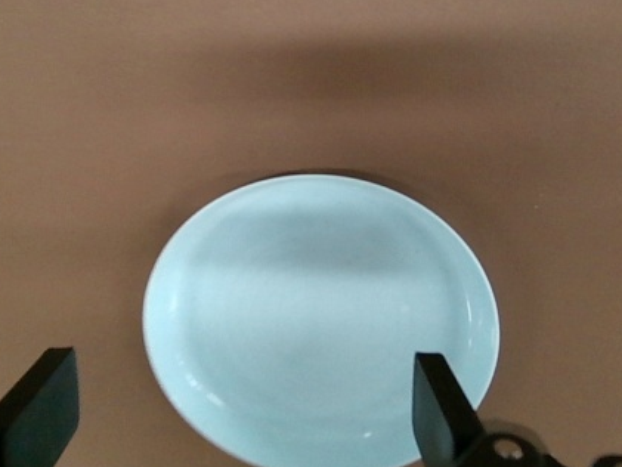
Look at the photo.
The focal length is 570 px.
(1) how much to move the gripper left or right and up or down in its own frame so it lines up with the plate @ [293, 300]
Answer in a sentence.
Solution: It's 1.4 centimetres right and 3.4 centimetres down.
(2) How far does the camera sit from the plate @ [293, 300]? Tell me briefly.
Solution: About 30.9 centimetres.
